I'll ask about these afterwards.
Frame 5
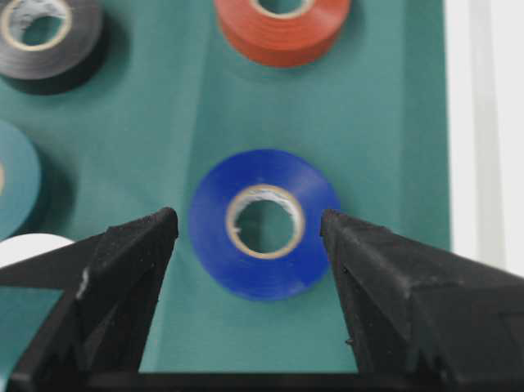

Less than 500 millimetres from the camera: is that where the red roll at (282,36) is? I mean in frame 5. yep
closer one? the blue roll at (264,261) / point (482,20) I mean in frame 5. blue roll at (264,261)
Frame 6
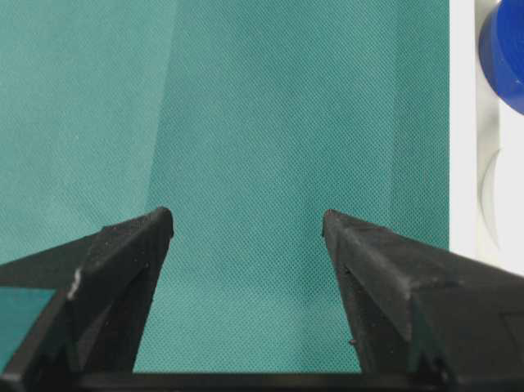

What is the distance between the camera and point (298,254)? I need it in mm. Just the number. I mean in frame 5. 253
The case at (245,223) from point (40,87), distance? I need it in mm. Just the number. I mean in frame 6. 118
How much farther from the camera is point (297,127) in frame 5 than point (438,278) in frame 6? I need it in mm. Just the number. 198
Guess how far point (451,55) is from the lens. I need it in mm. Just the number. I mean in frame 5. 260
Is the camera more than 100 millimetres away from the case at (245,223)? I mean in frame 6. yep
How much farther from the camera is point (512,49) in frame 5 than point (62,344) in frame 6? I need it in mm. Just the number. 221
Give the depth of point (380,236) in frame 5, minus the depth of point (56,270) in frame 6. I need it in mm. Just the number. 25
